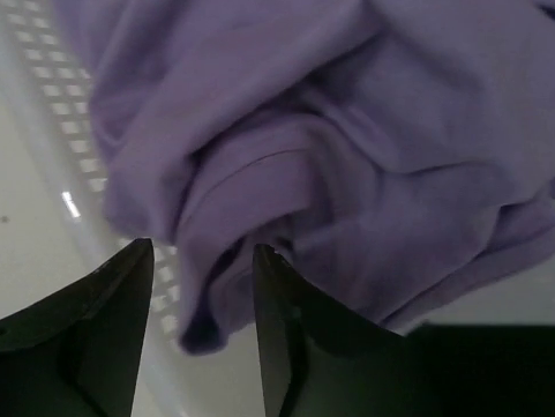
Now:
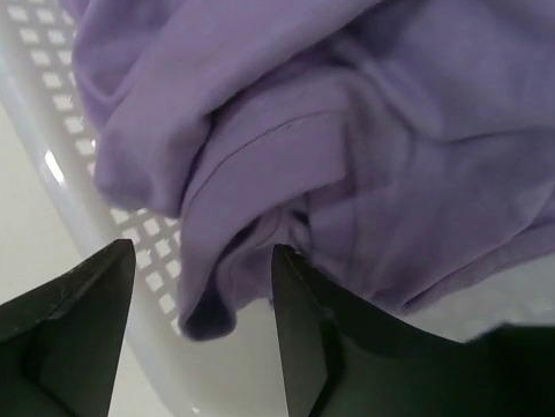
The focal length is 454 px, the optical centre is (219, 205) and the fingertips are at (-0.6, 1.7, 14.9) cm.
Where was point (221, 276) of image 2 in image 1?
[213, 297]
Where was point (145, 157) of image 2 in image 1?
[144, 191]
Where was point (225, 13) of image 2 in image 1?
[208, 70]
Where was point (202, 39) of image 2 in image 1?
[189, 92]
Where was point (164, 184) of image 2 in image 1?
[159, 214]
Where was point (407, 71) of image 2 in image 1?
[367, 115]
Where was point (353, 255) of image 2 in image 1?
[333, 276]
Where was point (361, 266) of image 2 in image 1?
[341, 286]
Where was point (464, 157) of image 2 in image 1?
[420, 188]
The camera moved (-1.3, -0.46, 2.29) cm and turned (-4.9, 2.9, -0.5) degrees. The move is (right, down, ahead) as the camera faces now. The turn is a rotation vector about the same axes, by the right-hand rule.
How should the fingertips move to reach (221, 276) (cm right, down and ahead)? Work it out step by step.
Same point in image 1: (213, 297)
Lens distortion: small
Without the rotation = (213, 297) rotated by (4.9, -2.9, 0.5) degrees = (190, 257)
Parallax in x = 190 − 221 = -31 px
Pixels from centre = 190 − 219 = -29 px
Depth = (focal length × move right − pixels from centre × move ahead) / parallax = (454 × (-1.3) − (-29) × 2.29) / (-31) = (-590.2 − (-66.41)) / (-31) = -523.79 / (-31) = 16.9 cm
Right of the camera = (x − centre x) × depth / focal length = (221 − 219) × 16.9 / 454 = 0.1 cm
Down from the camera = (y − centre y) × depth / focal length = (276 − 205) × 16.9 / 454 = 2.6 cm
From the fingertips = (right, down, depth) − fingertips = (0.1, 2.6, 16.9) − (-0.6, 1.7, 14.9) = (0.7, 0.9, 2.0) cm
Would the fingertips close on that exact spot? no
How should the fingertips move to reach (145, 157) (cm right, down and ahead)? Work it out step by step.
Same point in image 1: (144, 191)
Lens distortion: small
Without the rotation = (144, 191) rotated by (4.9, -2.9, 0.5) degrees = (120, 151)
Parallax in x = 120 − 145 = -25 px
Pixels from centre = 120 − 219 = -99 px
Depth = (focal length × move right − pixels from centre × move ahead) / parallax = (454 × (-1.3) − (-99) × 2.29) / (-25) = (-590.2 − (-226.71)) / (-25) = -363.49 / (-25) = 14.5 cm
Right of the camera = (x − centre x) × depth / focal length = (145 − 219) × 14.5 / 454 = -2.4 cm
Down from the camera = (y − centre y) × depth / focal length = (157 − 205) × 14.5 / 454 = -1.5 cm
From the fingertips = (right, down, depth) − fingertips = (-2.4, -1.5, 14.5) − (-0.6, 1.7, 14.9) = (-1.8, -3.2, -0.4) cm
Would the fingertips close on that exact spot? no
